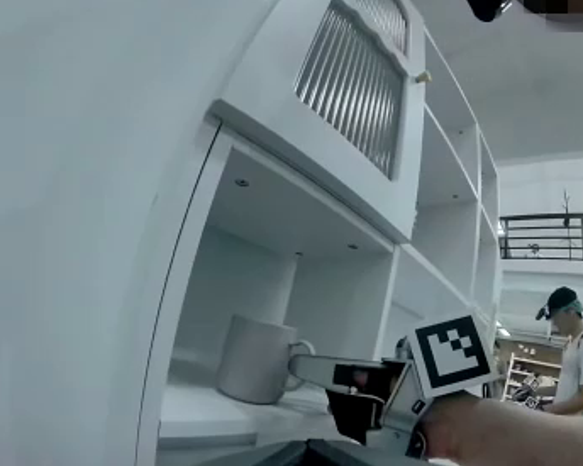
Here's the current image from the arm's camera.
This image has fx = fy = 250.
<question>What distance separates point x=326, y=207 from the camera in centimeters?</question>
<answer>28.5</answer>
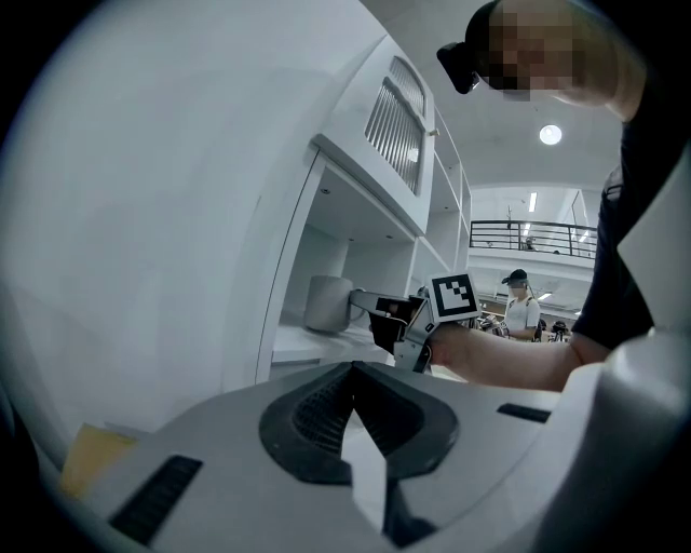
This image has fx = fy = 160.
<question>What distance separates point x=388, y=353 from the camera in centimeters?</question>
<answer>33.0</answer>
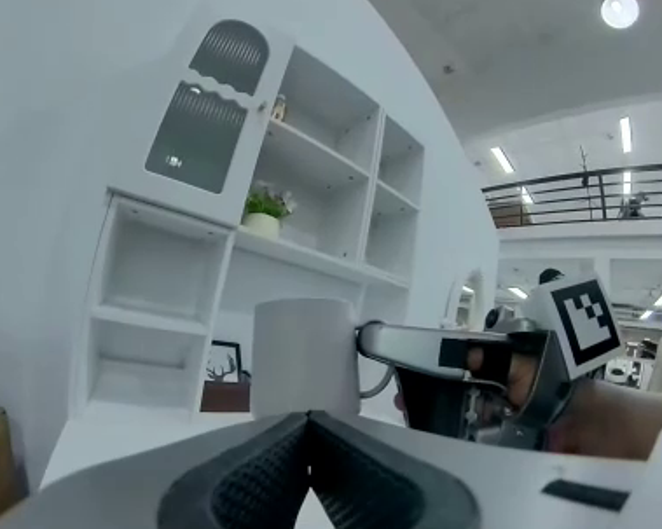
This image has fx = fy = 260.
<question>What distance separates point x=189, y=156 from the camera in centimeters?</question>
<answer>51.8</answer>
